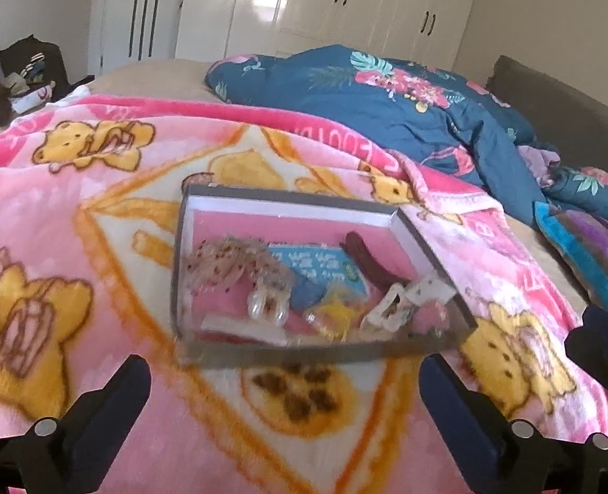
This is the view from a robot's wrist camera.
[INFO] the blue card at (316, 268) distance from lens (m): 0.37
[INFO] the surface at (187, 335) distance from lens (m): 0.24
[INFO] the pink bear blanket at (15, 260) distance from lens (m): 0.25
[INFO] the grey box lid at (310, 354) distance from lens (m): 0.26
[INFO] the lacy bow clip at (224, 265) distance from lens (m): 0.28
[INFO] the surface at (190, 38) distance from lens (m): 2.11
